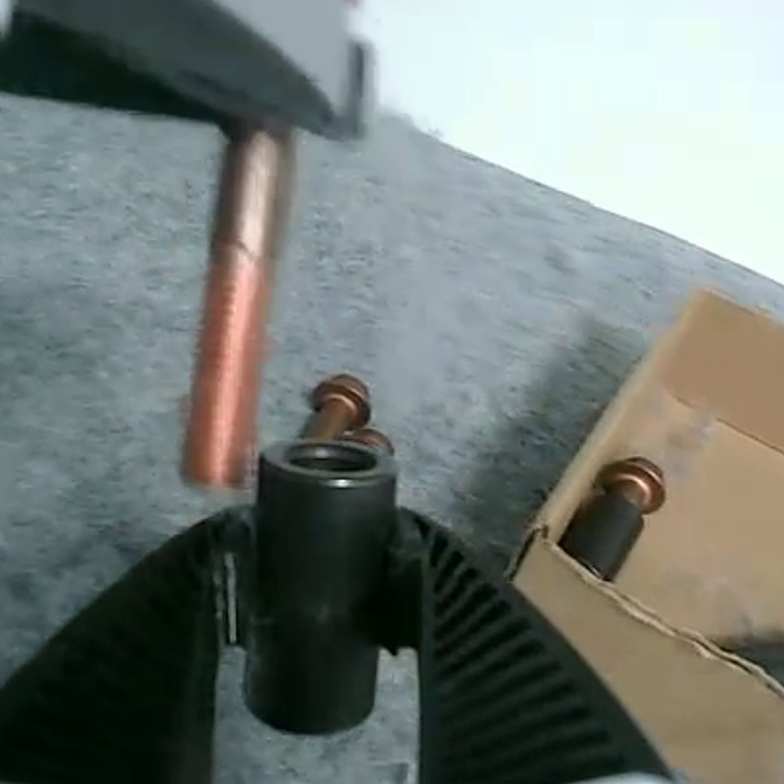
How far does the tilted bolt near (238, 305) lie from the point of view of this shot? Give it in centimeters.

about 10.9 centimeters

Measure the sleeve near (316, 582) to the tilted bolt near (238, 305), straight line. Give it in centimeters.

about 3.6 centimeters

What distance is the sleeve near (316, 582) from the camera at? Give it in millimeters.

about 112 millimeters

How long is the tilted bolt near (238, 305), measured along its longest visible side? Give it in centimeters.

about 4.7 centimeters

